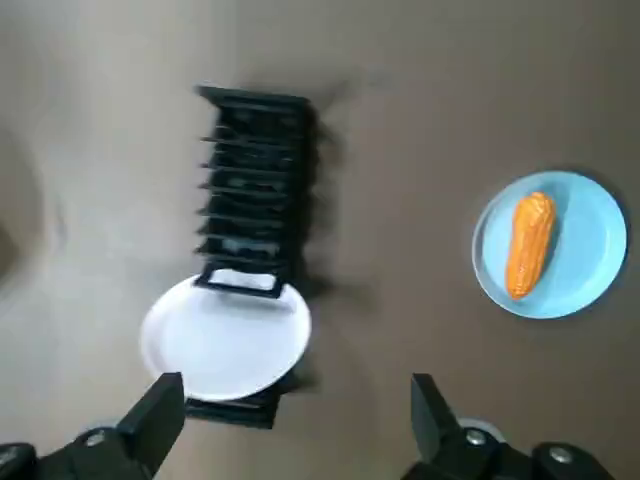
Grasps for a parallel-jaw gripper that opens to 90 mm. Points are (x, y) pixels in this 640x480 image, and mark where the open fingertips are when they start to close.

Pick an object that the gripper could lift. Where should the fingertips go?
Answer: [[489, 231], [557, 239]]

